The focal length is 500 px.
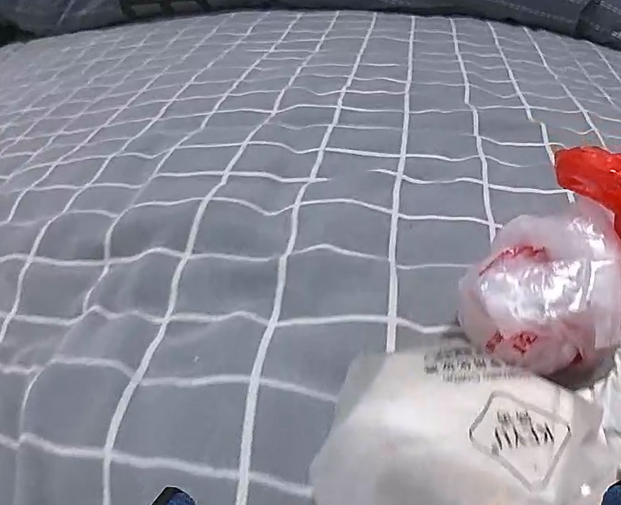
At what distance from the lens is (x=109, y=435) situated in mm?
161

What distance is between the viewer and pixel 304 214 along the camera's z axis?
0.253m

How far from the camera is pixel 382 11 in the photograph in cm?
64.1

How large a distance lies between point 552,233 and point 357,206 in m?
0.115

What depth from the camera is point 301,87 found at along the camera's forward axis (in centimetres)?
41.4

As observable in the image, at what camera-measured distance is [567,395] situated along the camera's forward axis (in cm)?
12.8

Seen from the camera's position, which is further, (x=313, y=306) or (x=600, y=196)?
(x=313, y=306)

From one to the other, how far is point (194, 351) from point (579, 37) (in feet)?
2.227

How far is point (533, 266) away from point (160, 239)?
17.4cm

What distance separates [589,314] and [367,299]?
0.299 ft

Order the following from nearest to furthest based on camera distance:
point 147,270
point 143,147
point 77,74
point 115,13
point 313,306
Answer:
point 313,306 < point 147,270 < point 143,147 < point 77,74 < point 115,13

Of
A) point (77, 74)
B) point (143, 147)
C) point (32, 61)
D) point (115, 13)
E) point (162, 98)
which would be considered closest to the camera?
point (143, 147)

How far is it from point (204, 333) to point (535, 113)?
1.022 feet

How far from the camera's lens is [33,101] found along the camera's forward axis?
19.83 inches

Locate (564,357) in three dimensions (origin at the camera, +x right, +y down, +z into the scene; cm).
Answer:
(8.7, 3.4, 15.4)

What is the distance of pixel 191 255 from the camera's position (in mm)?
235

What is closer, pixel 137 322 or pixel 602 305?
pixel 602 305

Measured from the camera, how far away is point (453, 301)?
20.4 centimetres

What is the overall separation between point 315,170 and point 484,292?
6.28 inches

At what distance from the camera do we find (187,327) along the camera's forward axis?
20.3cm

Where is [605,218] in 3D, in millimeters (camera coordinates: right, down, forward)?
(104, -16, 159)

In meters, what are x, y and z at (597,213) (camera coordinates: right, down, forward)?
(0.101, -0.018, 0.159)
